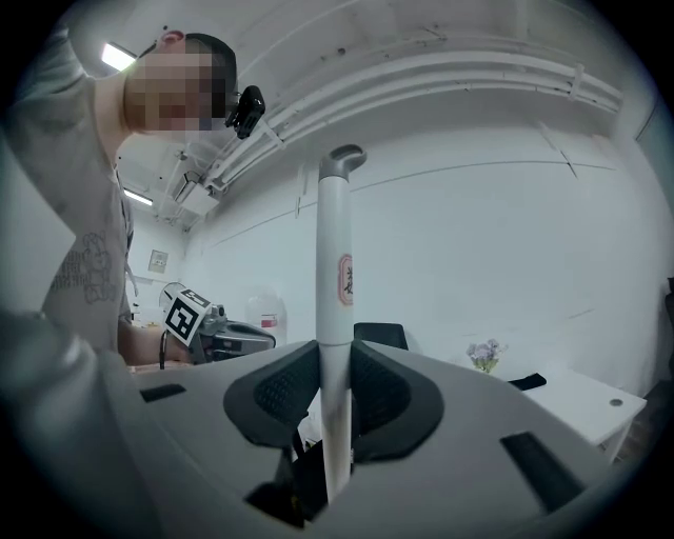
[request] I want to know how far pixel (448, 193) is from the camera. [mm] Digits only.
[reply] 827
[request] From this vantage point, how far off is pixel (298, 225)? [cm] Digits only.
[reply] 135.7
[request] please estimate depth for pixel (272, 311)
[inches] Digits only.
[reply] 44.3
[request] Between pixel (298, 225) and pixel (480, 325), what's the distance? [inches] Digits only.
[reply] 57.6
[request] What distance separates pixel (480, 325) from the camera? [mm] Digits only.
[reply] 621
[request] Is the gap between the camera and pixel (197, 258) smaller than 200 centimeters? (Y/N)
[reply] N
